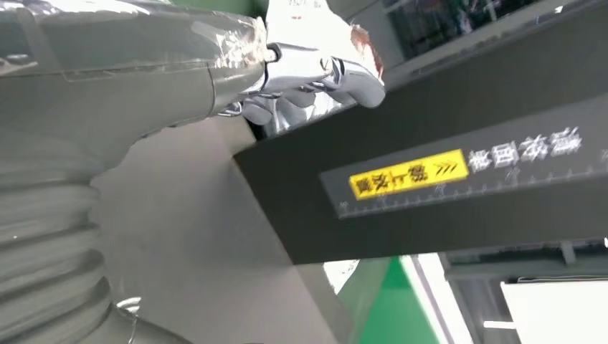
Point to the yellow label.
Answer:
[407,174]

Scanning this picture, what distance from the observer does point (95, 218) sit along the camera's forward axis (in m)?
0.206
